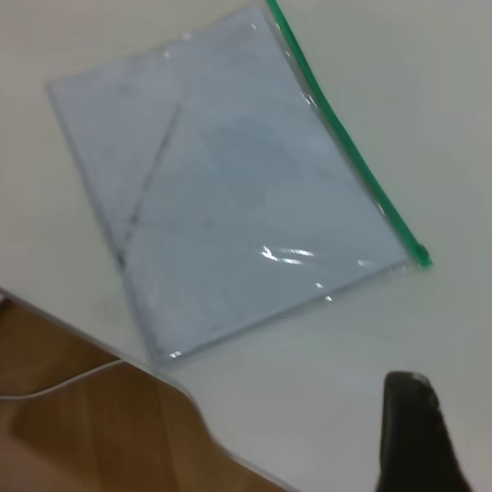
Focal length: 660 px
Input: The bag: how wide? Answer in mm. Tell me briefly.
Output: 234 mm, roughly.
